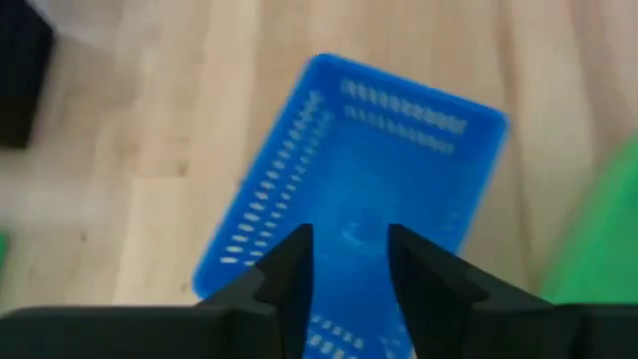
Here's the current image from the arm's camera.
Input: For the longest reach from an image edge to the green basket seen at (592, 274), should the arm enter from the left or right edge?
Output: left
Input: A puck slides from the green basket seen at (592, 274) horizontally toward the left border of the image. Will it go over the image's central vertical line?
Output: yes
